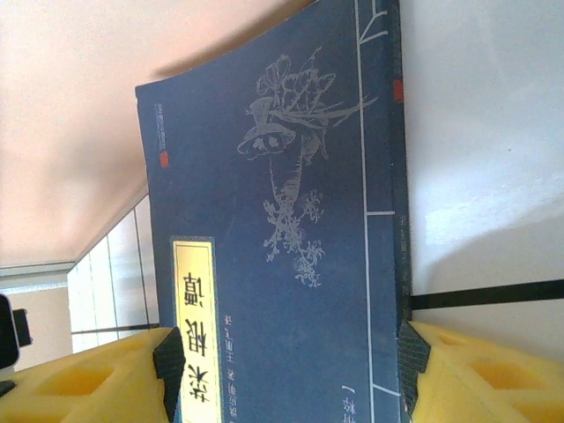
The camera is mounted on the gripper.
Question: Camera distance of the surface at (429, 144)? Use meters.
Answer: It's roughly 0.09 meters from the lens.

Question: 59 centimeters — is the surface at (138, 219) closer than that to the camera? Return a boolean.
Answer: True

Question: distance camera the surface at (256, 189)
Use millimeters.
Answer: Looks like 133 millimeters.

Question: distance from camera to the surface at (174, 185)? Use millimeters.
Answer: Depth: 166 millimeters.

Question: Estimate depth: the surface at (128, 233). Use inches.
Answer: 12 inches.

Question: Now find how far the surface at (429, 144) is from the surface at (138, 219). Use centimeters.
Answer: approx 25 centimeters

